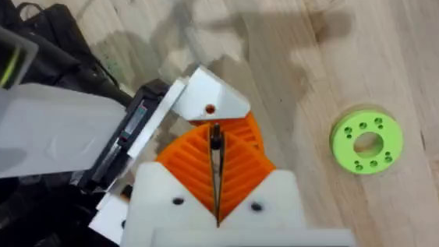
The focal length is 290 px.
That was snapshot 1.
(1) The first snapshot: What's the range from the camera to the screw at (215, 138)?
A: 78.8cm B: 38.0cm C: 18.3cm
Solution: C: 18.3cm
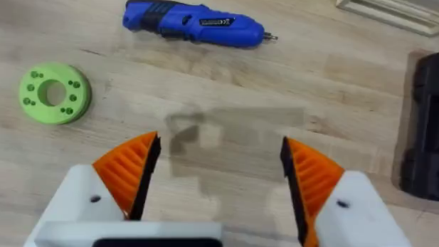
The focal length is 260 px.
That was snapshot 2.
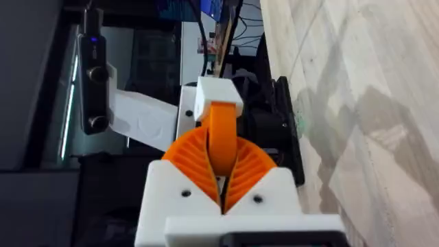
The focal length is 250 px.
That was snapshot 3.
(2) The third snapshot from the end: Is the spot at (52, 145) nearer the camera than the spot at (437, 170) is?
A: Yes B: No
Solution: A: Yes
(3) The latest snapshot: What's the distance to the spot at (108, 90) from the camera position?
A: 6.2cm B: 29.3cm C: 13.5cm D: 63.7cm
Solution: B: 29.3cm
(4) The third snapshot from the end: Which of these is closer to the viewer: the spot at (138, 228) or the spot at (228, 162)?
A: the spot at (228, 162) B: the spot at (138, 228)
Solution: B: the spot at (138, 228)
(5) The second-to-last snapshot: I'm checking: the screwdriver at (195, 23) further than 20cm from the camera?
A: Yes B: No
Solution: A: Yes
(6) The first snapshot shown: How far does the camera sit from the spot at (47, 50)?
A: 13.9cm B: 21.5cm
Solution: B: 21.5cm
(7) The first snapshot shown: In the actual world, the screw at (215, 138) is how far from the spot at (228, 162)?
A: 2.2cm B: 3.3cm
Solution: A: 2.2cm
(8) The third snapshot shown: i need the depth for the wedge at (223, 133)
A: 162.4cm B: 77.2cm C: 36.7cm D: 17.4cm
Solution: D: 17.4cm
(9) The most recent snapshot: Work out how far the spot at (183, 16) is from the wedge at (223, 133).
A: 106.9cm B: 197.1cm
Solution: A: 106.9cm
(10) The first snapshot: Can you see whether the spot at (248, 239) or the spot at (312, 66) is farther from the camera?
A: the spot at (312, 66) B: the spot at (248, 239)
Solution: A: the spot at (312, 66)
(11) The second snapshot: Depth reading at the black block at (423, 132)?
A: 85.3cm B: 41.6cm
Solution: B: 41.6cm
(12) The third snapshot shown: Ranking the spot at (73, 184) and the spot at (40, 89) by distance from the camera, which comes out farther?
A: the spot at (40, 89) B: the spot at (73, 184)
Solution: A: the spot at (40, 89)
